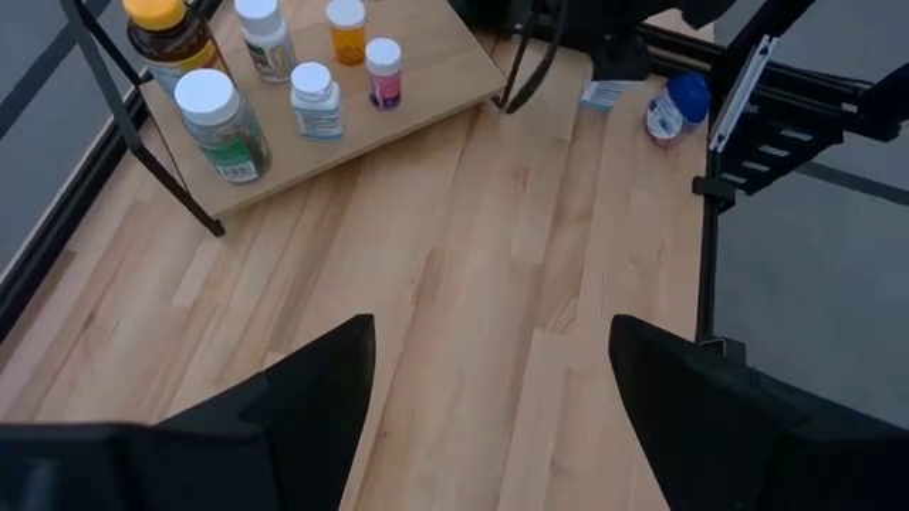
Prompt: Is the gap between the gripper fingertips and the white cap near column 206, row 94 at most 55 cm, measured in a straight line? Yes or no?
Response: Yes.

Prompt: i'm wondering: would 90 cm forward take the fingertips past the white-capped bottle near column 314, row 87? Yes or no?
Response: Yes.

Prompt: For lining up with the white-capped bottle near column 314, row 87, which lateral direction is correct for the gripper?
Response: Left.

